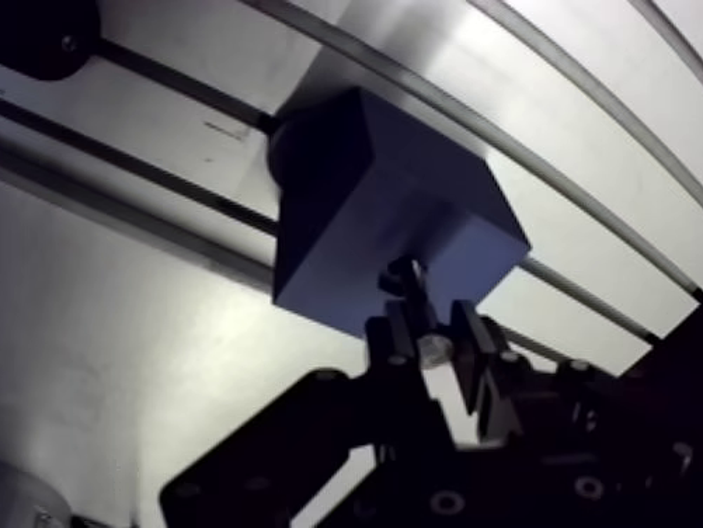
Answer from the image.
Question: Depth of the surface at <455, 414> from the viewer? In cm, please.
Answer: about 37.4 centimetres

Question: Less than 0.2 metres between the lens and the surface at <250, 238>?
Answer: no

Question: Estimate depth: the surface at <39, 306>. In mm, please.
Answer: about 281 millimetres

